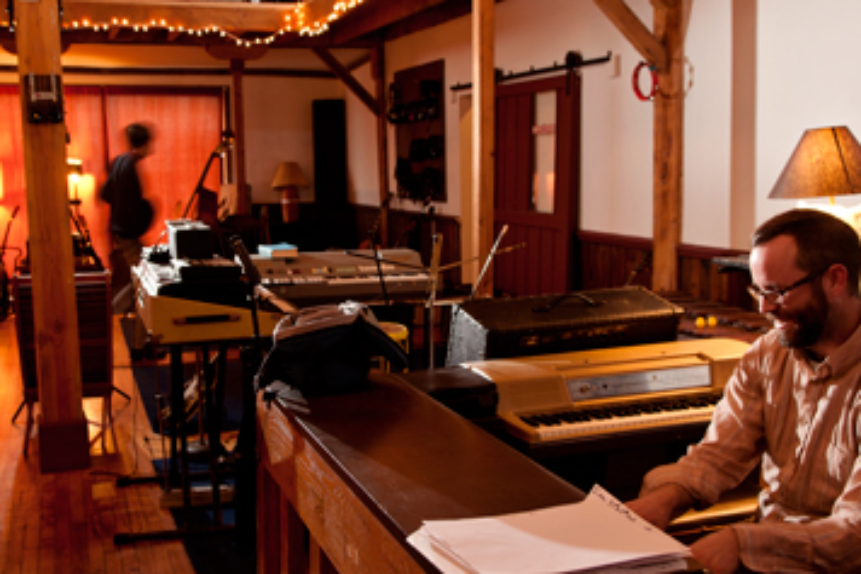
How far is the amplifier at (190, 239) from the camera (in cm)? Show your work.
Edges: (168, 238), (214, 238)
Actual span ≈ 22.1 cm
Span in the image = 214 − 168 = 46 px
Focal length ≈ 860 px
Depth = focal length × actual span / span in the image = 860 × 22.1 / 46 = 413.2 cm
